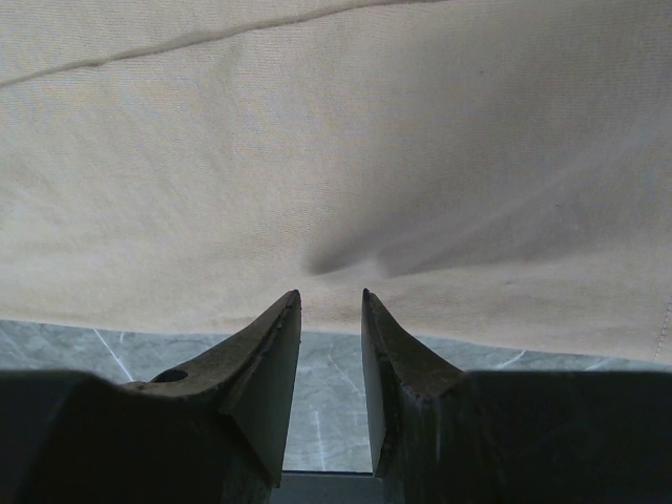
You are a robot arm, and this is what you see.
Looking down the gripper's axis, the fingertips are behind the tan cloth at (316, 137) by 1.1 inches.
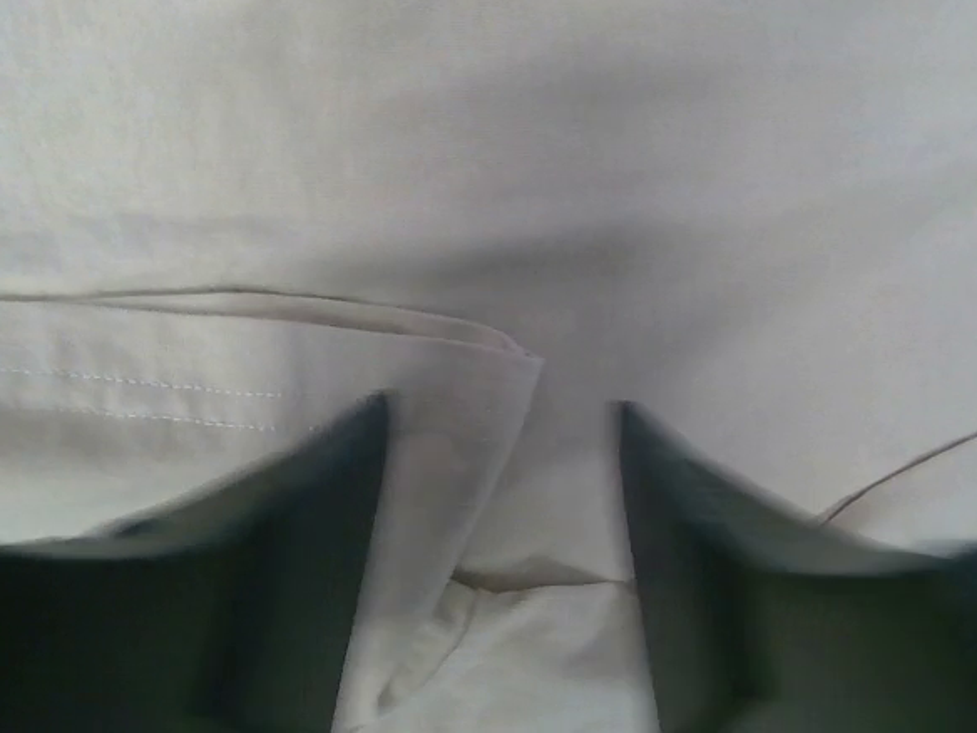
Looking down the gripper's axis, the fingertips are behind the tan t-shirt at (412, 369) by 0.7 inches.
